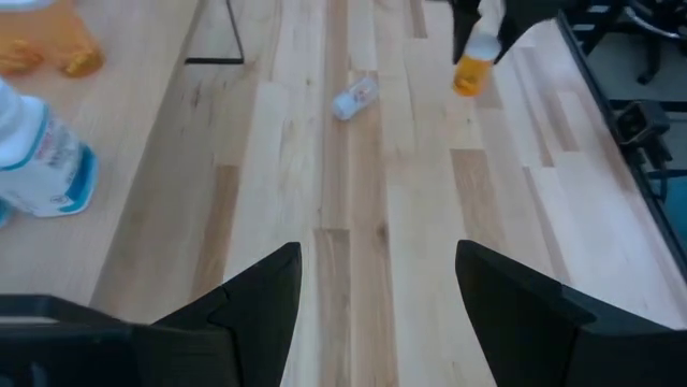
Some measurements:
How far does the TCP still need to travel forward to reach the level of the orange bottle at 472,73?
0.394 m
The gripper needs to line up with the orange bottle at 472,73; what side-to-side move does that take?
Right by 0.156 m
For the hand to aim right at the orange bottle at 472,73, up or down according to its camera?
Up
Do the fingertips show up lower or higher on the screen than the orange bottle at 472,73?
Lower
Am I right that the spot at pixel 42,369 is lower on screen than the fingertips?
Yes
